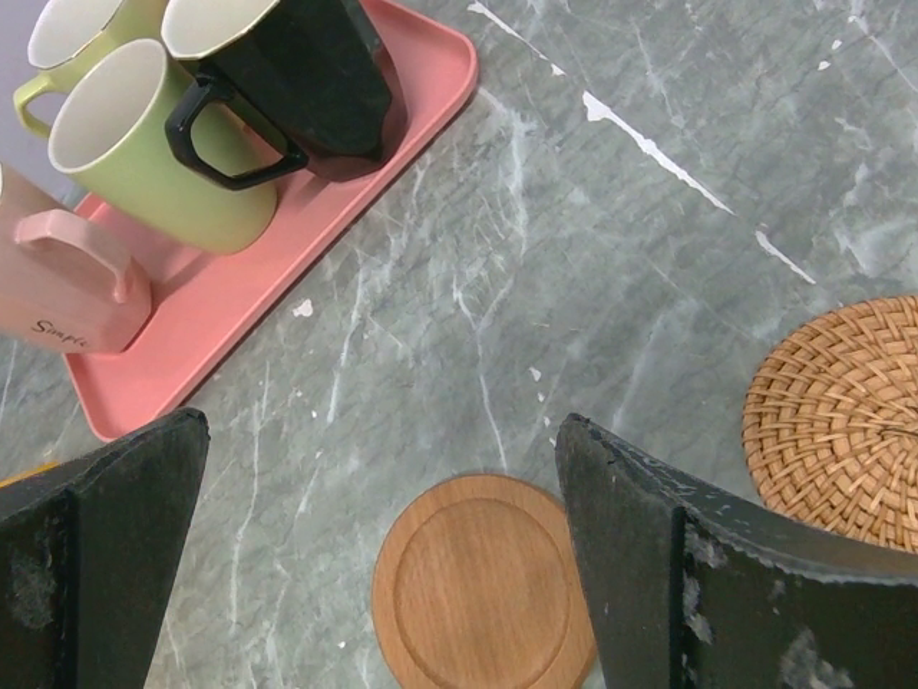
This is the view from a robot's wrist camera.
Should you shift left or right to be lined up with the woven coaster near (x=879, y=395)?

right

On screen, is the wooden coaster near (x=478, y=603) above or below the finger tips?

below

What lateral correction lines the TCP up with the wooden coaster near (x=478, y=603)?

right 1.3 in

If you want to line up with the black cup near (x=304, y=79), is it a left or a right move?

left

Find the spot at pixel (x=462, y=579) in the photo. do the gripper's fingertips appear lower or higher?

higher

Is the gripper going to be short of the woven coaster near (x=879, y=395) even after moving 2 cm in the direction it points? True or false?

true

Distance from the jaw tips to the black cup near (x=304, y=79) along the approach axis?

7.4 in

